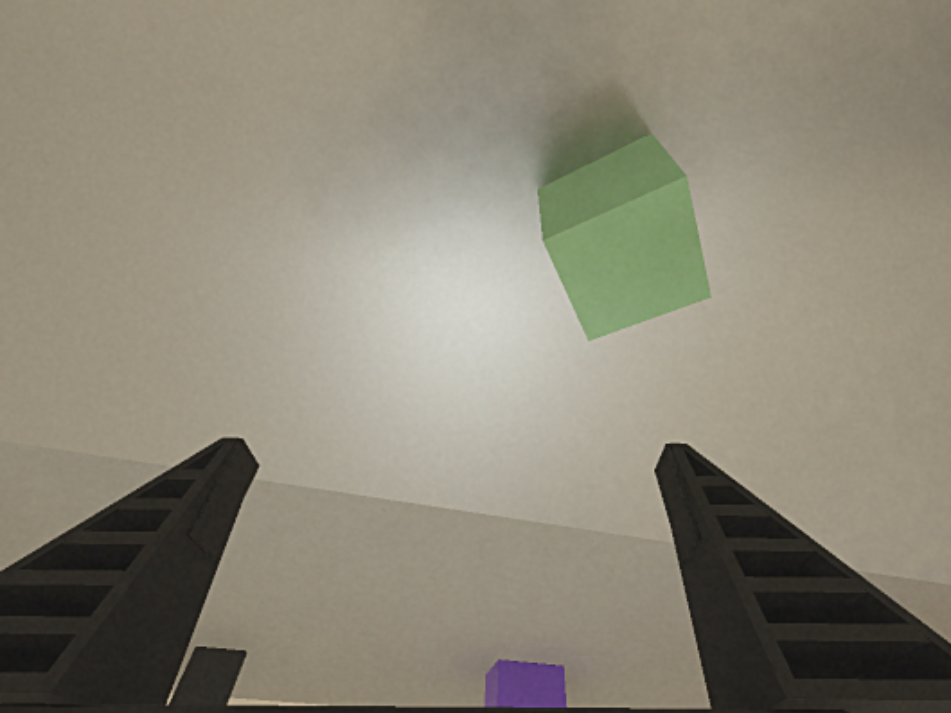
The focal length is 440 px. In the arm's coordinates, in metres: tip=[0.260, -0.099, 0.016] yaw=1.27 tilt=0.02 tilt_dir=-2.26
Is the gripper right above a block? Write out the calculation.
Block: at (624, 237)
Where the gripper would land: (475, 294)
Offset right in the image ≈ 0.039 m
Offset up in the image ≈ 0.037 m
Image right, in the arm's axes = (cos(yaw), sin(yaw)) = (cos(1.27), sin(1.27)) = (0.296, 0.955)
Image up, in the arm's axes = (-sin(yaw), cos(yaw)) = (-0.955, 0.296)
Move = offset right · image right + offset up · image up = 0.039 · (0.296, 0.955) + 0.037 · (-0.955, 0.296) = (-0.024, 0.048) m
Goal = tip + move = (0.260, -0.099) + (-0.024, 0.048) = (0.236, -0.051) m
Distance to move = √((-0.024)² + 0.048²) = 0.054 m
Lined up (within 0.02 m)? 0.054 ≥ 0.02, so no
